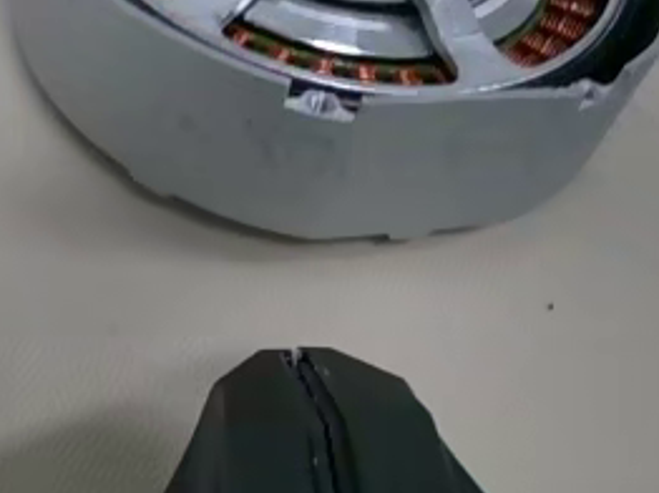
Question: the depth at the point at (x=96, y=245)?
1: 126 millimeters
2: 72 millimeters
Answer: 1: 126 millimeters

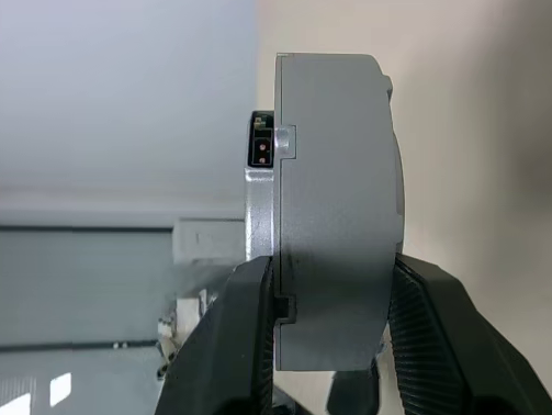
Question: the depth at the point at (x=162, y=404)?
1: 108 millimeters
2: 61 millimeters
Answer: 2: 61 millimeters

